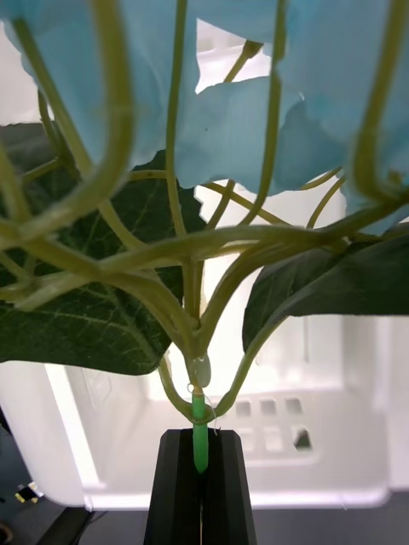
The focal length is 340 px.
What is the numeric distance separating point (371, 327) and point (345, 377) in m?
0.075

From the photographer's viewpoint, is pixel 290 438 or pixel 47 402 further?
pixel 47 402

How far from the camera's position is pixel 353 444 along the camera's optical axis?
0.937ft

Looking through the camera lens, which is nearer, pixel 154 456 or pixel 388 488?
pixel 388 488

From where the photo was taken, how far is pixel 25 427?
0.402m

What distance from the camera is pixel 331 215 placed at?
11.74 inches

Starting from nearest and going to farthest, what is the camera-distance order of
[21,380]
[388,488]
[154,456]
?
1. [388,488]
2. [154,456]
3. [21,380]

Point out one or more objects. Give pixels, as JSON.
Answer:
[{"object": "blue flower", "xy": [256, 137]}]

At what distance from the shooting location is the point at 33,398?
39.0 centimetres

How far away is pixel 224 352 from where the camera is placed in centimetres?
34.8

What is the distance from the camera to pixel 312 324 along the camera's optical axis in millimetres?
333

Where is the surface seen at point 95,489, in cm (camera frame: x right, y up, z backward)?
(-9.1, -18.4, -28.0)

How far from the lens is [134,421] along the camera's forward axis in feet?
1.119

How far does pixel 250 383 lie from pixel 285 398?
37 millimetres

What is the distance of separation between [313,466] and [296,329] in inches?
4.73

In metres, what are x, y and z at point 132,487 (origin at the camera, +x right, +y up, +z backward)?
(-0.059, -0.182, -0.280)

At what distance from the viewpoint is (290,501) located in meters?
0.253

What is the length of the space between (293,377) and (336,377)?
0.044 m
